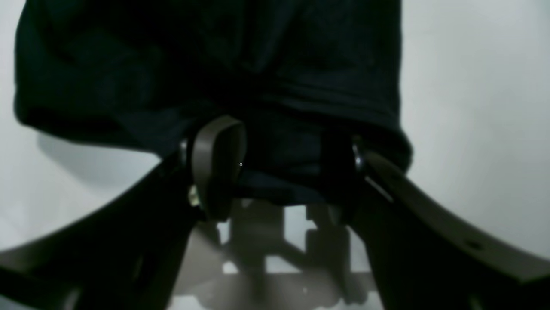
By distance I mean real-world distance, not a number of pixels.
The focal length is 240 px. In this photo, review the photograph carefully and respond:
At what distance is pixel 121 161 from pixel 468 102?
0.822 feet

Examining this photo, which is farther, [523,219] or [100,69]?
[523,219]

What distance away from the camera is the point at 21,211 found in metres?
0.146

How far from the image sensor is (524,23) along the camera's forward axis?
17.9cm

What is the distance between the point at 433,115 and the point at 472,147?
0.138ft

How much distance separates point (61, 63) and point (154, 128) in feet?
0.187

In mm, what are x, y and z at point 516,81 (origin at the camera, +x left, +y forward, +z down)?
(-188, 181, -58)

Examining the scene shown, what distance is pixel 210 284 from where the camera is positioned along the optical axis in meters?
0.163

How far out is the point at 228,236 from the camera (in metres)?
0.163

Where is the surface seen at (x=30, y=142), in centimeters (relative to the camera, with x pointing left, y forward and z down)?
(15.2, 14.4, -0.8)

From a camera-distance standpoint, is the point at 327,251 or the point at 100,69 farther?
the point at 327,251

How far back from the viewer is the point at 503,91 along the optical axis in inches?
7.10

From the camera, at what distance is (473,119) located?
179 millimetres

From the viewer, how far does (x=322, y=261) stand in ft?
0.561

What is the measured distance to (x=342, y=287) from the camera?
17.4 centimetres

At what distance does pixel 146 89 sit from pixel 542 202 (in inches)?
12.02

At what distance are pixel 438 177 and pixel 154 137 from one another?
19.7cm

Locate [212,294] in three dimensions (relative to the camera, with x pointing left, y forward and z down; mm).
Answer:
(44, 164, 97)

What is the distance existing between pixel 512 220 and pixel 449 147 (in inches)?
3.34

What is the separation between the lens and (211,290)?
0.164 metres
